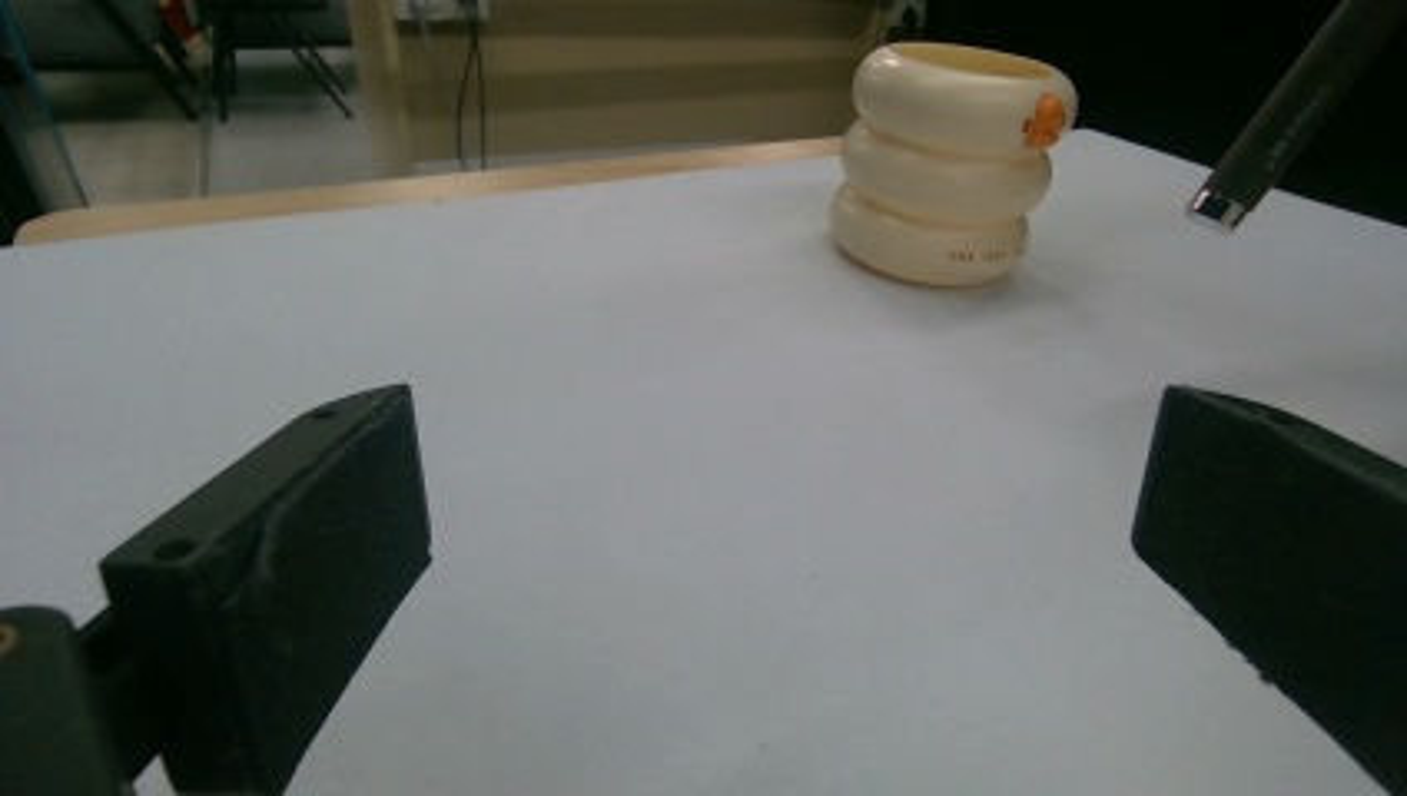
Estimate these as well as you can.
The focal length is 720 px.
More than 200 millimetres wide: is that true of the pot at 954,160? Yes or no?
No.
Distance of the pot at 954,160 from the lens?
32.5 centimetres.
